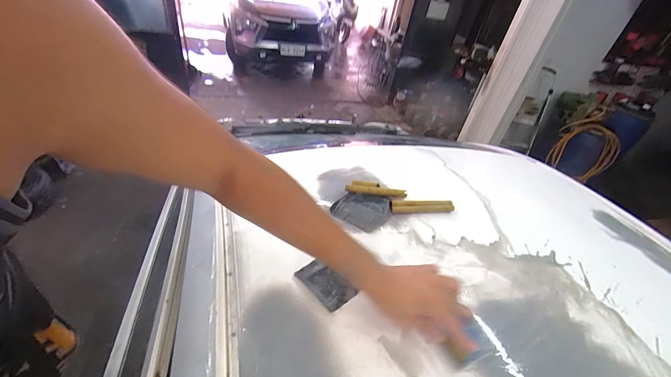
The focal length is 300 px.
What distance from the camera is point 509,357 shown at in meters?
0.405

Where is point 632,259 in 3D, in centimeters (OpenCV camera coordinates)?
(59.2, 14.1, 59.9)

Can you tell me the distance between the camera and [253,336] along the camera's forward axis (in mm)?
415

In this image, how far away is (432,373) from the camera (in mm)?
385

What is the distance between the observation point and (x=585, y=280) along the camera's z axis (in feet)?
1.742

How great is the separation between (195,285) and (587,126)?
2800 mm

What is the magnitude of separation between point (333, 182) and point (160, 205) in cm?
181.1

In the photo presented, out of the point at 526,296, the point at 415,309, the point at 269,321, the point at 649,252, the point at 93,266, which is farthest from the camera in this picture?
the point at 93,266

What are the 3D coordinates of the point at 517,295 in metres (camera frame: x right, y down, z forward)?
(0.298, 0.175, 0.491)

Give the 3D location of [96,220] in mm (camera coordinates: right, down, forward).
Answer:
(-1527, 203, 1919)

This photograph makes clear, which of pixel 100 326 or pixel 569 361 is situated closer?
pixel 569 361

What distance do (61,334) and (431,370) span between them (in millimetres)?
691

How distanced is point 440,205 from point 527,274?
0.198m

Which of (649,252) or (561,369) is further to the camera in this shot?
(649,252)

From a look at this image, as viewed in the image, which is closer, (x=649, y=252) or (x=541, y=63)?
(x=649, y=252)

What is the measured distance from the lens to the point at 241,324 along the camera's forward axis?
1.416 ft

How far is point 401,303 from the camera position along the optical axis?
0.382 meters

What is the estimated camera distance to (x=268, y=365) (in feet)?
1.259

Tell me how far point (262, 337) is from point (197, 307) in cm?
12.0

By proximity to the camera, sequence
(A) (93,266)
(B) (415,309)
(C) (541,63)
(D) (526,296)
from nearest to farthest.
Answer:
1. (B) (415,309)
2. (D) (526,296)
3. (A) (93,266)
4. (C) (541,63)

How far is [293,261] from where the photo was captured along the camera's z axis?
0.505 meters

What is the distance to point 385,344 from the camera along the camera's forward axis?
41.0 cm

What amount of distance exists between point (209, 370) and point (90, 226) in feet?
6.754
